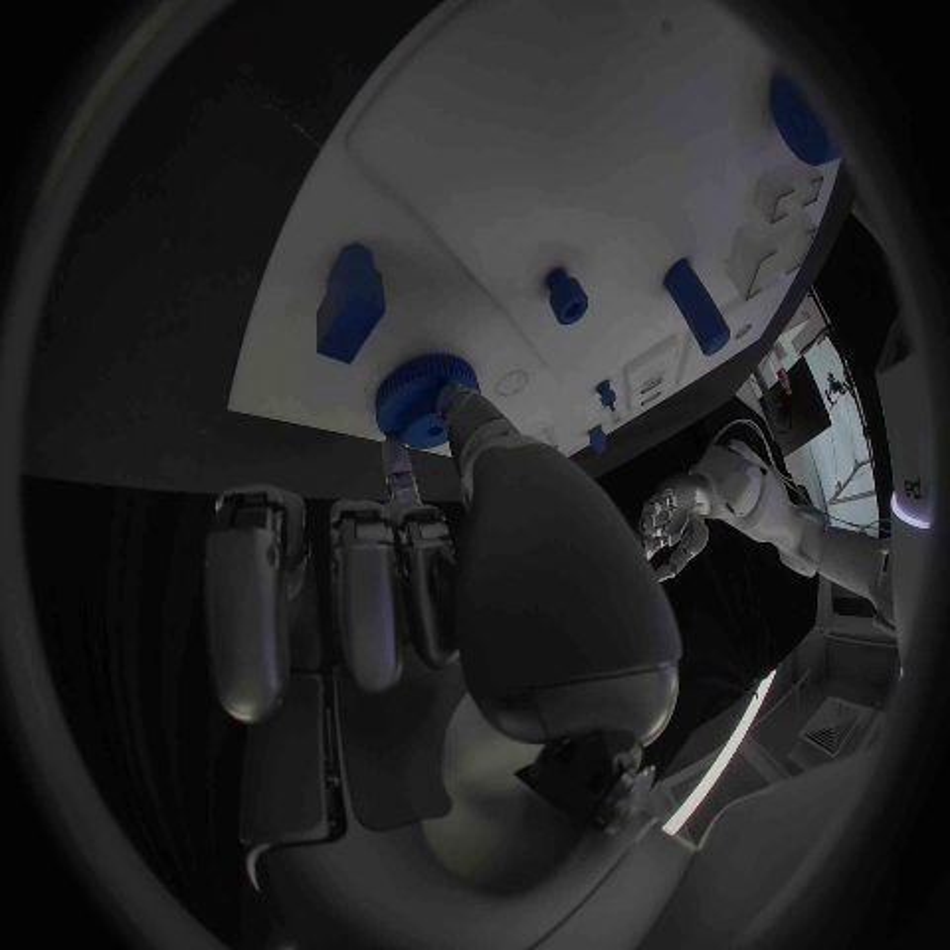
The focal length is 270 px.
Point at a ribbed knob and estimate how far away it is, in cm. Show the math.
Position in the image: (418, 388)
Endpoints: (395, 438), (450, 355)
Apparent size = sqrt((450 - 395)^2 + (438 - 355)^2) = 100 px
Actual size: about 4.9 cm
Distance from the camera = focal length * actual size / apparent size = 270 * 4.9 / 100 = 13.2 cm
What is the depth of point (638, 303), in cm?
10.9
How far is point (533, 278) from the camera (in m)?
0.086
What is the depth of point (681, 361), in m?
0.203
